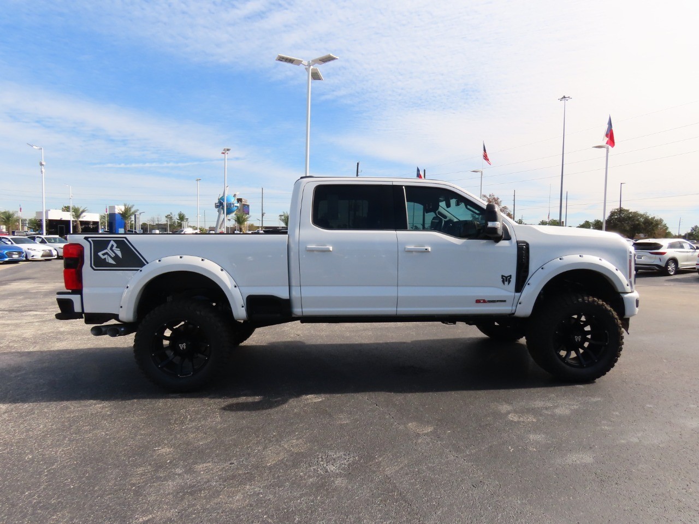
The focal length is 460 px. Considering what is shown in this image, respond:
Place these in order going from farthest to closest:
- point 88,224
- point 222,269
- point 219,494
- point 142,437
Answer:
point 88,224, point 222,269, point 142,437, point 219,494

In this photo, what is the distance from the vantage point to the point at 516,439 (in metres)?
3.48

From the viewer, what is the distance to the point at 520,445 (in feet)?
11.1

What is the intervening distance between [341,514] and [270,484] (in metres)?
0.54

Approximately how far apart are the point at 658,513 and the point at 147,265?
14.0 feet

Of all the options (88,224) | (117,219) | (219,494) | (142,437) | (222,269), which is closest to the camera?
(219,494)

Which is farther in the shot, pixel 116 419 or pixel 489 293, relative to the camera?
pixel 489 293

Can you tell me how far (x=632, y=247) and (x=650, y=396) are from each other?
4.92 feet

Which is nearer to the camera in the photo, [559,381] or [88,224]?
[559,381]

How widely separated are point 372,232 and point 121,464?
282 centimetres

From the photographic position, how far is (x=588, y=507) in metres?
2.63

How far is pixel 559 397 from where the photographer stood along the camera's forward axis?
173 inches

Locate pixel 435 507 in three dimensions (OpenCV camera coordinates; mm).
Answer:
(492, 1407, 2631)

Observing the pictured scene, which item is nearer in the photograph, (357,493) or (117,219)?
(357,493)

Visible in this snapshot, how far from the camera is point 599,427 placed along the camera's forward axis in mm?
3701

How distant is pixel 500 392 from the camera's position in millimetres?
4523

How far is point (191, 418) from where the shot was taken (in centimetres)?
387

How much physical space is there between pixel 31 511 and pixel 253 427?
1503mm

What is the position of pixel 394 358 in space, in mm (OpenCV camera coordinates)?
(559, 1211, 5777)

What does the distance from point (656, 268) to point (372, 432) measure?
1873cm

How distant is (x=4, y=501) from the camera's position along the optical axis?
105 inches

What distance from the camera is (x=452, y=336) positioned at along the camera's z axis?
7.08 meters

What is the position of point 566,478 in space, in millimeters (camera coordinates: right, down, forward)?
(1382, 1382, 2936)
